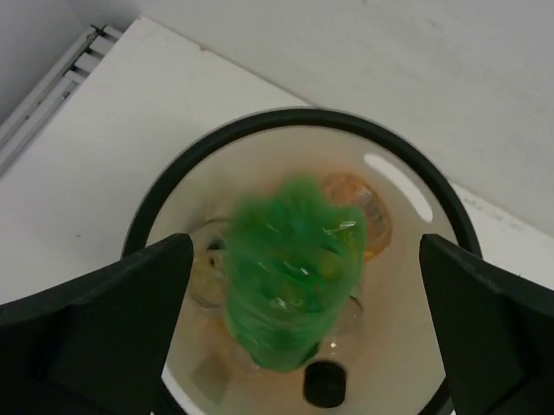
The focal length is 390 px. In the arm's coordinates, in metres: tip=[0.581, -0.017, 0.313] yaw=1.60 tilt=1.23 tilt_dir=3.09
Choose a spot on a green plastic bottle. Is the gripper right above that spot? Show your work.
Green plastic bottle: at (292, 273)
Where the gripper would land: (282, 269)
Offset right in the picture ≈ 0.006 m
Offset up in the picture ≈ -0.002 m
Picture right, in the arm's axes = (cos(yaw), sin(yaw)) = (cos(1.60), sin(1.60)) = (-0.029, 1.000)
Picture up, in the arm's axes = (-sin(yaw), cos(yaw)) = (-1.000, -0.029)
Move = offset right × picture right + offset up × picture up = 0.006 × (-0.029, 1.000) + (-0.002) × (-1.000, -0.029) = (0.002, 0.006) m
New position = tip + move = (0.581, -0.017) + (0.002, 0.006) = (0.583, -0.011) m
Distance to move = √(0.002² + 0.006²) = 0.006 m
Lined up (within 0.02 m)? 0.006 < 0.02, so yes
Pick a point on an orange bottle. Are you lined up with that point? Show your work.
Orange bottle: at (364, 215)
Where the gripper would land: (282, 269)
Offset right in the picture ≈ 0.055 m
Offset up in the picture ≈ 0.039 m
Picture right, in the arm's axes = (cos(yaw), sin(yaw)) = (cos(1.60), sin(1.60)) = (-0.029, 1.000)
Picture up, in the arm's axes = (-sin(yaw), cos(yaw)) = (-1.000, -0.029)
Move = offset right × picture right + offset up × picture up = 0.055 × (-0.029, 1.000) + 0.039 × (-1.000, -0.029) = (-0.041, 0.054) m
New position = tip + move = (0.581, -0.017) + (-0.041, 0.054) = (0.540, 0.037) m
Distance to move = √((-0.041)² + 0.054²) = 0.068 m
Lined up (within 0.02 m)? 0.068 ≥ 0.02, so no
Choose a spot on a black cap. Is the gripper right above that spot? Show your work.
Black cap: at (325, 384)
Where the gripper would land: (282, 269)
Offset right in the picture ≈ 0.027 m
Offset up in the picture ≈ -0.061 m
Picture right, in the arm's axes = (cos(yaw), sin(yaw)) = (cos(1.60), sin(1.60)) = (-0.029, 1.000)
Picture up, in the arm's axes = (-sin(yaw), cos(yaw)) = (-1.000, -0.029)
Move = offset right × picture right + offset up × picture up = 0.027 × (-0.029, 1.000) + (-0.061) × (-1.000, -0.029) = (0.060, 0.029) m
New position = tip + move = (0.581, -0.017) + (0.060, 0.029) = (0.641, 0.012) m
Distance to move = √(0.060² + 0.029²) = 0.067 m
Lined up (within 0.02 m)? 0.067 ≥ 0.02, so no
